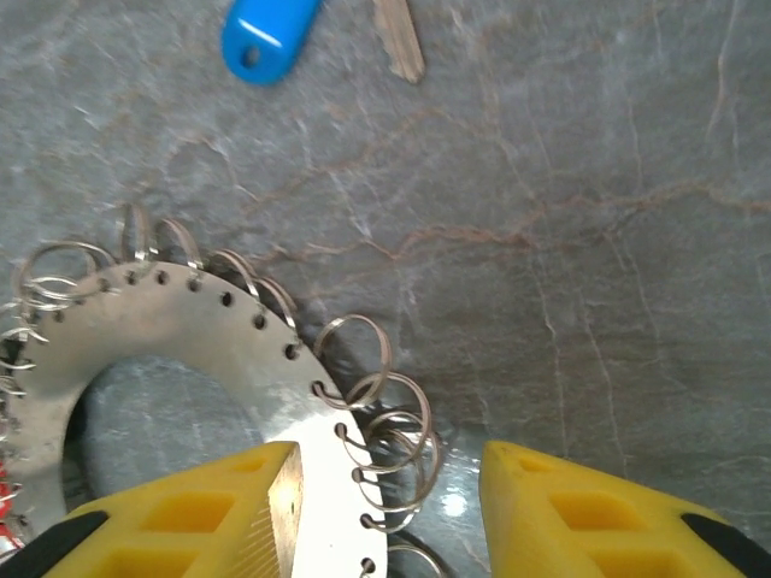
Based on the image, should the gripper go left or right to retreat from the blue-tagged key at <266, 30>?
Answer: right
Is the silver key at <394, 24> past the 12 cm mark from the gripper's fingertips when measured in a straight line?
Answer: no
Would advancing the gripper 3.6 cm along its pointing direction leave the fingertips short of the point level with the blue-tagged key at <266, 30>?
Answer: yes
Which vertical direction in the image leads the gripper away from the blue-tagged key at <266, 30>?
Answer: down
